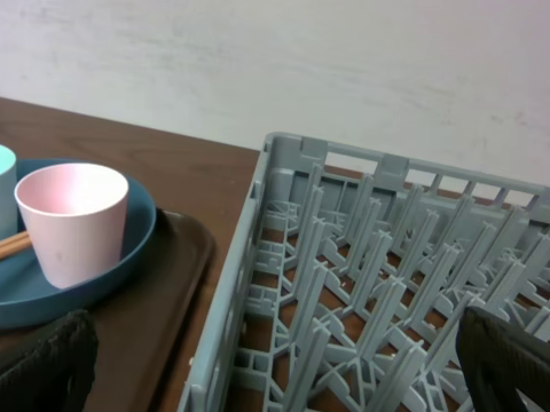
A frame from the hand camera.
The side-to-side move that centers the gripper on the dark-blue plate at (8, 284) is 204 mm left.
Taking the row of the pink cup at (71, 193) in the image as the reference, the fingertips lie below it.
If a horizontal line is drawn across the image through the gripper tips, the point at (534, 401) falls below it.
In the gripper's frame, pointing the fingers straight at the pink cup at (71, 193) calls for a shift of 162 mm left and 47 mm down.
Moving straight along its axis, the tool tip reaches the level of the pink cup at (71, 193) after 206 mm.
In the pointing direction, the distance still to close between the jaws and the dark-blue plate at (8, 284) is 163 mm.
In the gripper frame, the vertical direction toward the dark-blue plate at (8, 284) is down.
